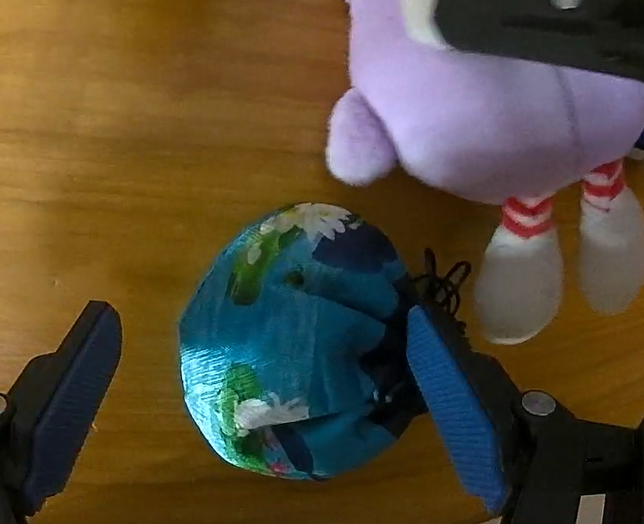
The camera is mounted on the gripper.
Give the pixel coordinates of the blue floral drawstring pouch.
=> <296, 349>
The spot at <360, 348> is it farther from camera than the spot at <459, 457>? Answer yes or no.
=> Yes.
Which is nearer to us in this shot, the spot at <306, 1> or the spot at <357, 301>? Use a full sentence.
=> Of the spot at <306, 1> and the spot at <357, 301>, the lower depth value goes to the spot at <357, 301>.
